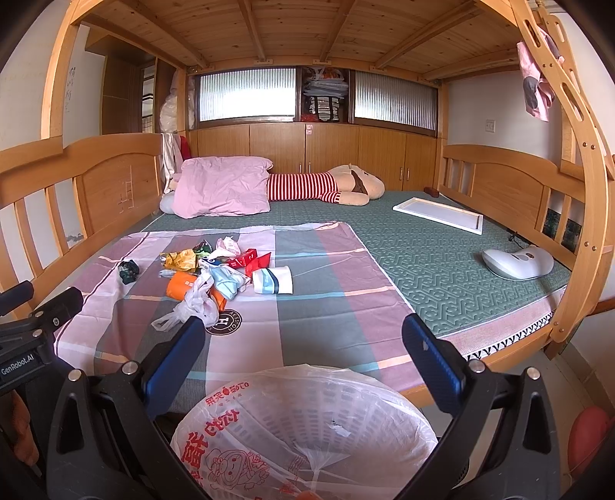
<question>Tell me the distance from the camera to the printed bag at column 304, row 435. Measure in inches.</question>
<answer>It's about 11.8 inches away.</answer>
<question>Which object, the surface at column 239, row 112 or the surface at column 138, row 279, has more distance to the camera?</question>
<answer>The surface at column 239, row 112 is deeper.</answer>
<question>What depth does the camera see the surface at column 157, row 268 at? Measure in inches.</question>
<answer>Maybe 23.9 inches.</answer>
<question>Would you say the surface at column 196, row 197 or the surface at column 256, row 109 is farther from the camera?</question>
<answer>Looks like the surface at column 256, row 109.</answer>
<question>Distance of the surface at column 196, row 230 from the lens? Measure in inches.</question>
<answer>34.5 inches from the camera.</answer>
